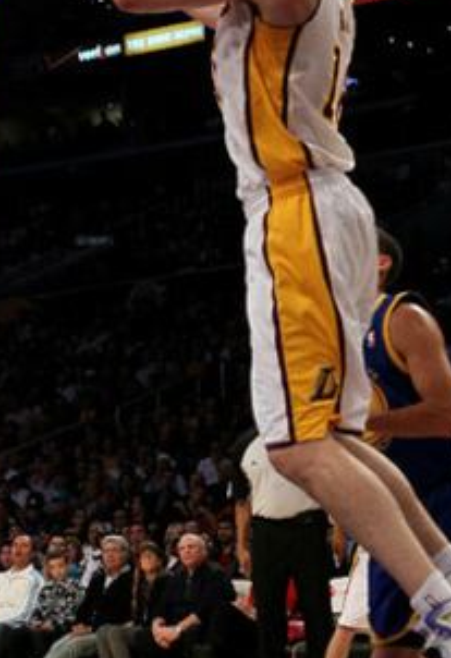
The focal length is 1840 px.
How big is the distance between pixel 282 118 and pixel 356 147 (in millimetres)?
23136

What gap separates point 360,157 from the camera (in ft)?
91.3

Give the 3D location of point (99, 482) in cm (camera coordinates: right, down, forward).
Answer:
(-140, 169, 2046)

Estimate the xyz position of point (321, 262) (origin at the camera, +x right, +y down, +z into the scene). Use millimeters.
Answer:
(255, -177, 4913)

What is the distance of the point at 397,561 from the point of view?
471 cm

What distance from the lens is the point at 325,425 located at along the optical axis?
15.9ft

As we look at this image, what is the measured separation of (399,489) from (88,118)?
30.8 metres

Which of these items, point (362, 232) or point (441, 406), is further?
point (441, 406)

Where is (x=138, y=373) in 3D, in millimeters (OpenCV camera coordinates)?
(-1212, 620, 25677)

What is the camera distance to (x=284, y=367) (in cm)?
486

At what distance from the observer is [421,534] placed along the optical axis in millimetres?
4940

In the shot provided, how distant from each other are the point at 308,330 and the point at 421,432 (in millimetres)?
1239

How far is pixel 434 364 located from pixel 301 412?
137cm

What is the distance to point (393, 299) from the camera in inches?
251

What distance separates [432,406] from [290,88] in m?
1.41

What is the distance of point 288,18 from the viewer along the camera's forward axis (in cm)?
500

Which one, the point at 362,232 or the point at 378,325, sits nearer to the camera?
the point at 362,232

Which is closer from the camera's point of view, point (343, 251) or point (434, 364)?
point (343, 251)

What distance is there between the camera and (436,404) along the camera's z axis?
6017 mm

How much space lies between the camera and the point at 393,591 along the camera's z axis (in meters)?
5.85

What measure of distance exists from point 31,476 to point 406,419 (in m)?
17.0
